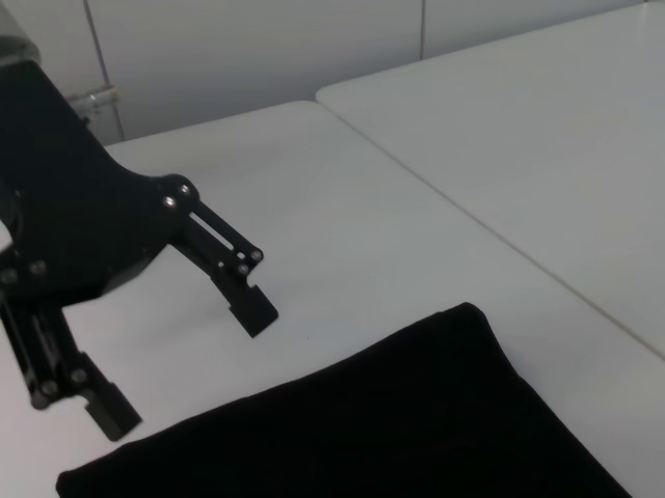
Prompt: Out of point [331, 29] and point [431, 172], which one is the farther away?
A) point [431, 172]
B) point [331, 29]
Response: B

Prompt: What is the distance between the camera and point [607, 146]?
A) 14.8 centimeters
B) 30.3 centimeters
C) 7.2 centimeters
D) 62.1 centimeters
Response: D

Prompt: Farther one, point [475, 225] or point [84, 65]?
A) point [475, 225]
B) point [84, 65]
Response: B

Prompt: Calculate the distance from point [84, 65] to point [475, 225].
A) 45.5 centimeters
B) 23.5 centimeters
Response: A

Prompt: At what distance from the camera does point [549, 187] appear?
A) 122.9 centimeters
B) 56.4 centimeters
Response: B

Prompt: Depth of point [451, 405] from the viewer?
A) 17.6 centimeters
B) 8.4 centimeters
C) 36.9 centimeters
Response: C

